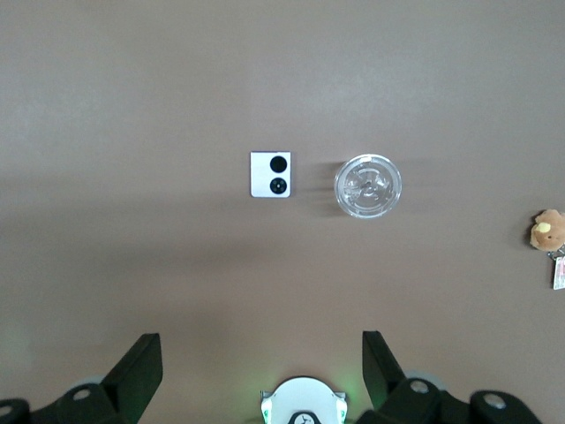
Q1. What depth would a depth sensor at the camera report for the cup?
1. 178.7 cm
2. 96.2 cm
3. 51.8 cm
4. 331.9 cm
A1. 3. 51.8 cm

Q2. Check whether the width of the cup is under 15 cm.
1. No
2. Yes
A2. 2. Yes

